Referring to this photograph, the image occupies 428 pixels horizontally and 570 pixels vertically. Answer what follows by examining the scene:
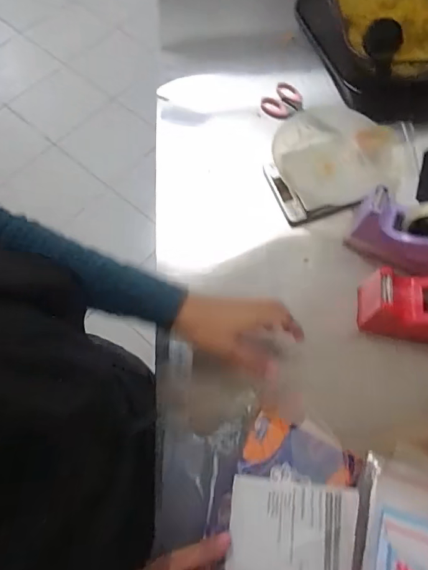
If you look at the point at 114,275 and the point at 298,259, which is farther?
the point at 298,259

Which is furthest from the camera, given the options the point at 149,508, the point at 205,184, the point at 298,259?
the point at 205,184

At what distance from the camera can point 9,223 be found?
0.395 m

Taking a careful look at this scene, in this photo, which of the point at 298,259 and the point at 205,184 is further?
the point at 205,184

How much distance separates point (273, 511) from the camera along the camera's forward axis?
0.417 m

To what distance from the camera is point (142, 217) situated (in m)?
1.458

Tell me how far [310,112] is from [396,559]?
538mm

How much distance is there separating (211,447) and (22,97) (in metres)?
1.788

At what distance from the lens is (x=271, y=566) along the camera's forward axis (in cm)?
40.4

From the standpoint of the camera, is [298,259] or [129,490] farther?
[298,259]

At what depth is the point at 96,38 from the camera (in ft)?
5.920

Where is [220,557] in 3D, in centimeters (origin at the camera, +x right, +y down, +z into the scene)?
(1.2, 21.9, 40.4)

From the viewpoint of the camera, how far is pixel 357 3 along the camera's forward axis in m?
0.657

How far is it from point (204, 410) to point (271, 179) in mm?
314

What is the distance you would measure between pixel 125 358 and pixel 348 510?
0.811 ft

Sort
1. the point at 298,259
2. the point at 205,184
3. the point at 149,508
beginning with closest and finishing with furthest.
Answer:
the point at 149,508
the point at 298,259
the point at 205,184

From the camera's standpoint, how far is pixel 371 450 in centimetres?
47.8

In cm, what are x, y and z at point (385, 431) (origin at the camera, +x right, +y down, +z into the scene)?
(19.7, 15.0, 48.6)

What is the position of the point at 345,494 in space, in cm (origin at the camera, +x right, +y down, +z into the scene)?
(12.8, 18.2, 41.9)

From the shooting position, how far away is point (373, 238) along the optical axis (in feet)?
1.698

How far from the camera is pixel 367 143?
567 millimetres

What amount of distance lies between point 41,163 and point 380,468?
4.887ft

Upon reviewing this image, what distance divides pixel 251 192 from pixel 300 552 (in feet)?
1.641
